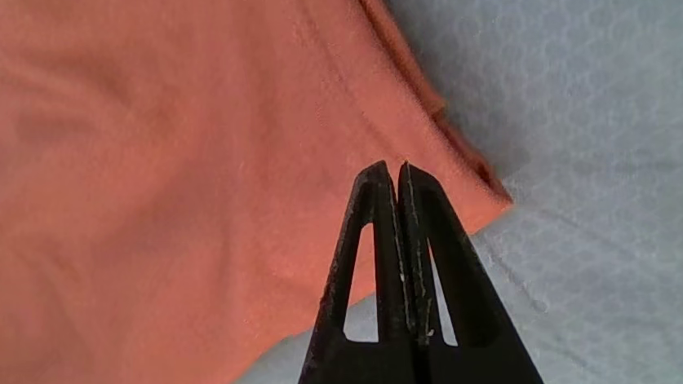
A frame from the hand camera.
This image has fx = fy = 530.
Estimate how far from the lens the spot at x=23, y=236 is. Looks like 24.0 centimeters.
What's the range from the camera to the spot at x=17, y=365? The spot at x=17, y=365 sits about 28.4 centimeters away.
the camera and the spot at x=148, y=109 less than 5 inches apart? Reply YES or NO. NO
